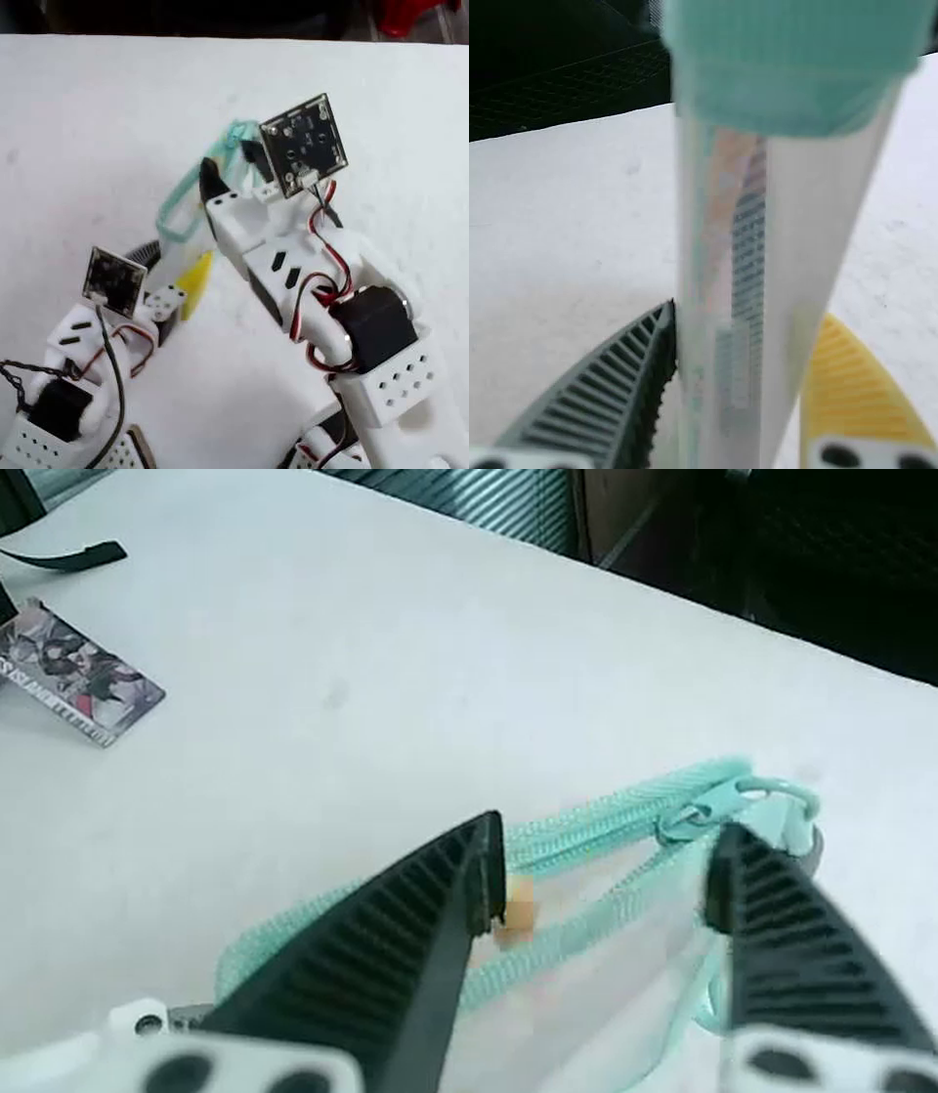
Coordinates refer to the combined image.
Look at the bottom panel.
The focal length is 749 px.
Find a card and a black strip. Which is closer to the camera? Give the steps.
Card: pixel (75, 688), depth ~ 45.9 cm
Black strip: pixel (97, 556), depth ~ 58.4 cm
Compare the depths: 45.9 < 58.4
Closer: card
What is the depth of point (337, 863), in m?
0.405
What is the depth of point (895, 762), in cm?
44.9
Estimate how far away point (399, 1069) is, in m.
0.082
